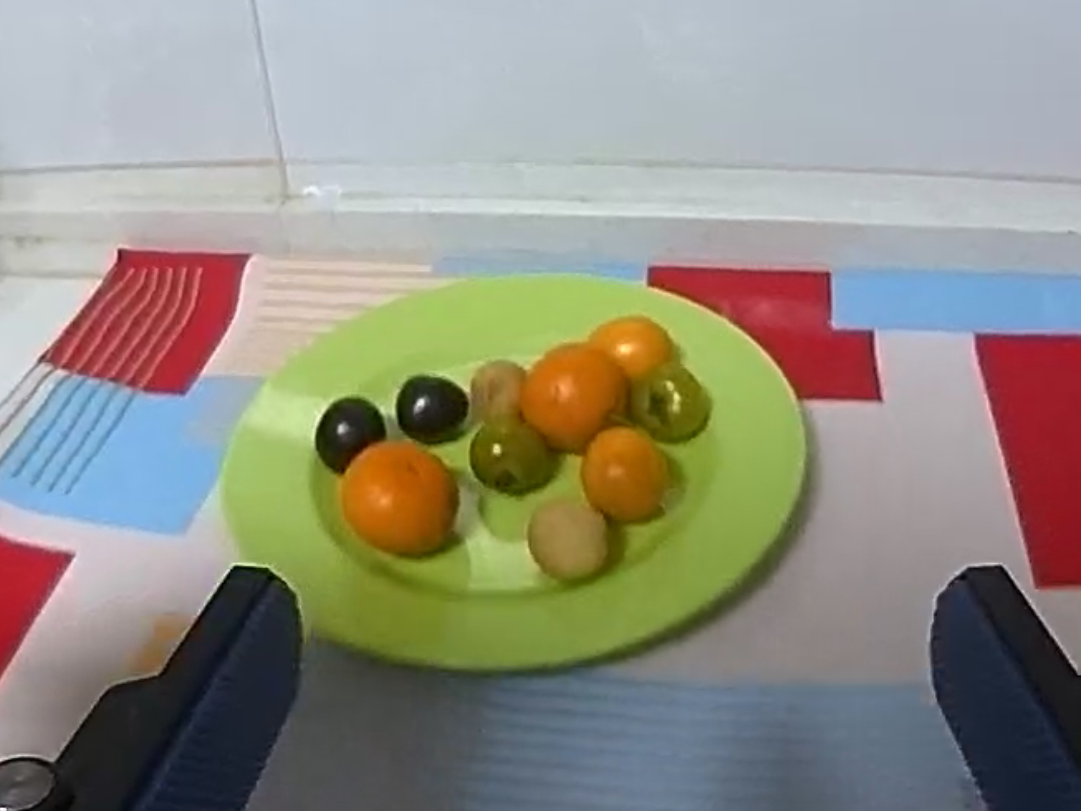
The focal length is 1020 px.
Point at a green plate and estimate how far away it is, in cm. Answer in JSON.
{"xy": [477, 604], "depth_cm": 31.9}
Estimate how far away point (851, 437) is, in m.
0.40
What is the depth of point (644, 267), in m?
0.48
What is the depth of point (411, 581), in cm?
33.2
